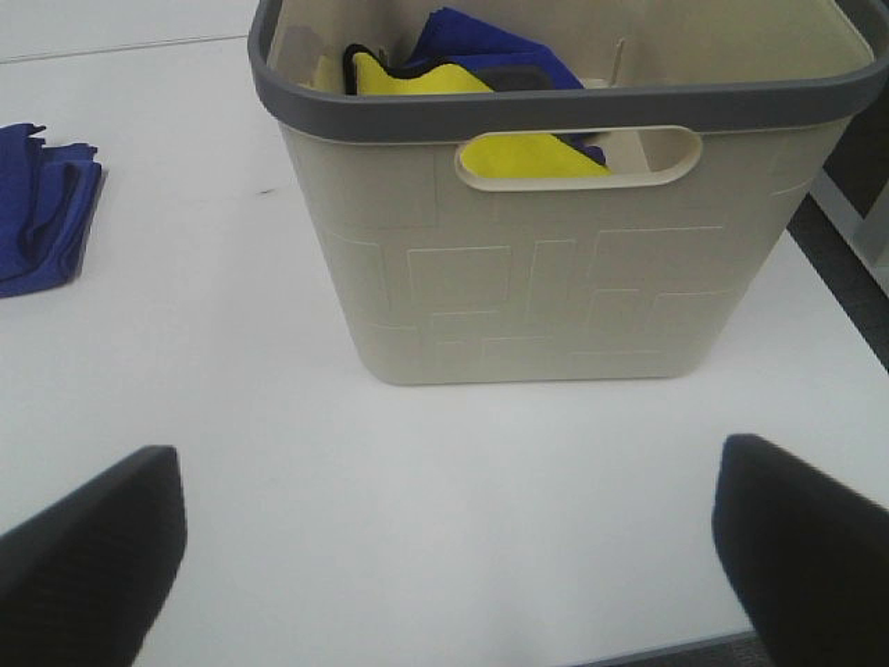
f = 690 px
the yellow cloth near (421,82) along-axis offset from the fingertips ... 0.415 m.
the yellow cloth near (421,82) lateral displacement from the fingertips ... Left: 0.008 m.
the yellow cloth near (421,82) above/below tool axis (wrist cam) ... Up: 0.046 m.
